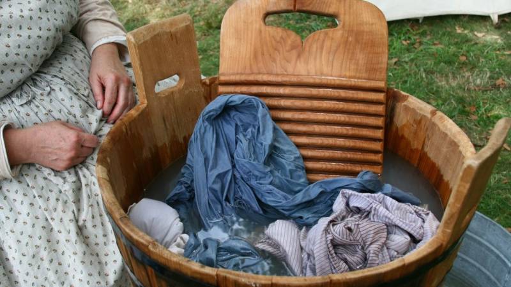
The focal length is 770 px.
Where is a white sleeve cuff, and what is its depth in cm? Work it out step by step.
Pixel: (119, 46)
Edges: (98, 40), (129, 53)
Size in the image = √((129 - 98)² + (53 - 40)²) = 34 px
Physical size ≈ 6.5 cm
Distance = focal length × physical size / size in the image = 770 × 6.5 / 34 = 147.2 cm
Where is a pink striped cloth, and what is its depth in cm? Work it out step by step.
Pixel: (351, 235)
Edges: (257, 247), (437, 220)
Size in the image = √((437 - 257)² + (247 - 220)²) = 182 px
Physical size ≈ 27.8 cm
Distance = focal length × physical size / size in the image = 770 × 27.8 / 182 = 117.6 cm
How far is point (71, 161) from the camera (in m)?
1.264
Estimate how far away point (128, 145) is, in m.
1.293
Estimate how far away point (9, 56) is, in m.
1.257
